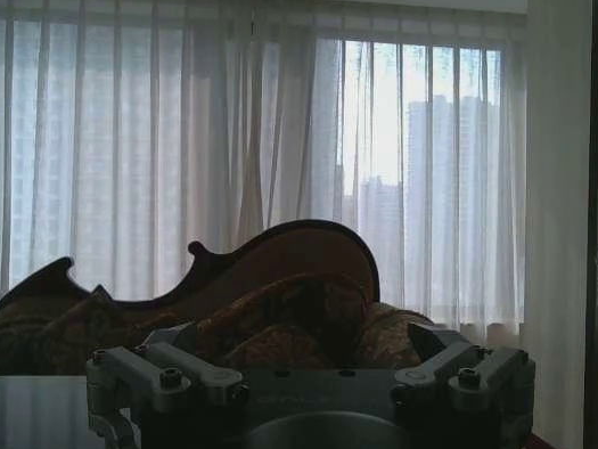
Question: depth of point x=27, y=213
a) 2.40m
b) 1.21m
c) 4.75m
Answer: a

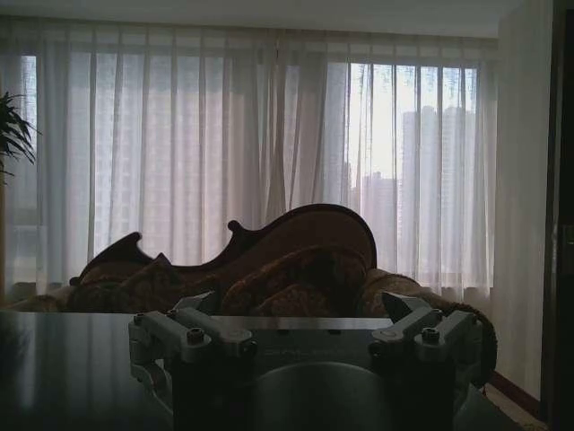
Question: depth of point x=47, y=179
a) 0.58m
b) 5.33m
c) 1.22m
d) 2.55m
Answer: d

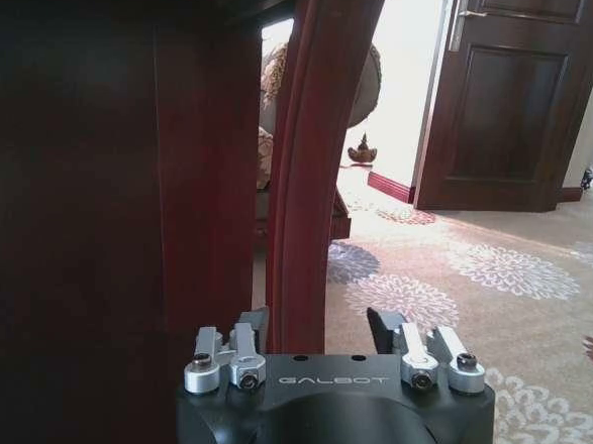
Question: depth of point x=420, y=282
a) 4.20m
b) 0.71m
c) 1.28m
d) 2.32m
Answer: c

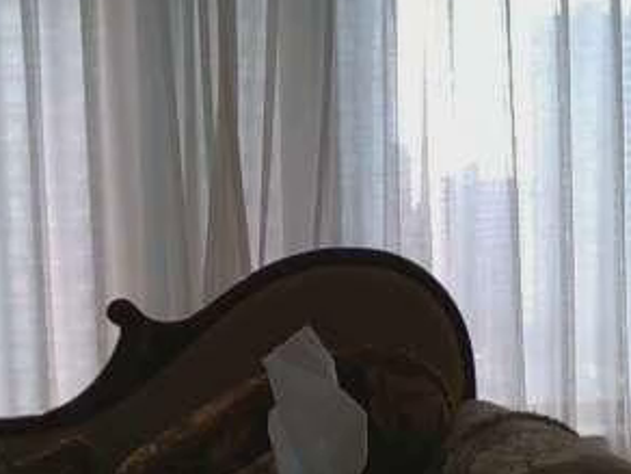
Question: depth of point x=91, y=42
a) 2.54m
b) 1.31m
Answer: a

